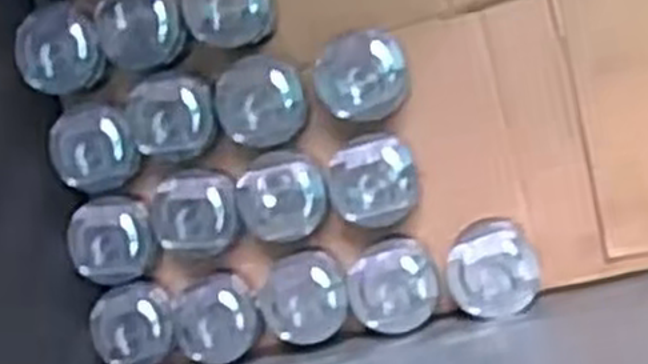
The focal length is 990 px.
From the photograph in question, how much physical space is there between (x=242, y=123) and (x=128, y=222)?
0.490 ft

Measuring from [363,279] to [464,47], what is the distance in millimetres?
234

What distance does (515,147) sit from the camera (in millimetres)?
913

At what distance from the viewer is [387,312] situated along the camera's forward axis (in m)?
0.905

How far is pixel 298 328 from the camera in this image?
938 millimetres

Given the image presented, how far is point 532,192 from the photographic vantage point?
91.2 centimetres

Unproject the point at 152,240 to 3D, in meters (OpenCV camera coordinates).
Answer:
(-0.166, 0.057, 0.974)

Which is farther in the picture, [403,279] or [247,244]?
[247,244]

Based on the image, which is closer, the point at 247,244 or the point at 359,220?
the point at 359,220

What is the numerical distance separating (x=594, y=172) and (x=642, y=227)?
6.6 centimetres

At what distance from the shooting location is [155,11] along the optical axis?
0.914 metres

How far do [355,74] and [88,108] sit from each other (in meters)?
0.261

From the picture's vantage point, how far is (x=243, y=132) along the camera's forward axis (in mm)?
924

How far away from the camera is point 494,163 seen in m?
0.920

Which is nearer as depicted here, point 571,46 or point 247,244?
point 571,46

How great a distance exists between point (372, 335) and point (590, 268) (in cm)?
21.1

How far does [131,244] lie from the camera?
0.963 m

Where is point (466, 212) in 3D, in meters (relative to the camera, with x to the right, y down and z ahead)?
(0.134, 0.029, 0.931)

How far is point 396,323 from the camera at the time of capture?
3.007 feet

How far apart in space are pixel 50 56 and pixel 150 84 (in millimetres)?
100

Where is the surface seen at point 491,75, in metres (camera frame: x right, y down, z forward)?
(0.155, -0.099, 0.911)
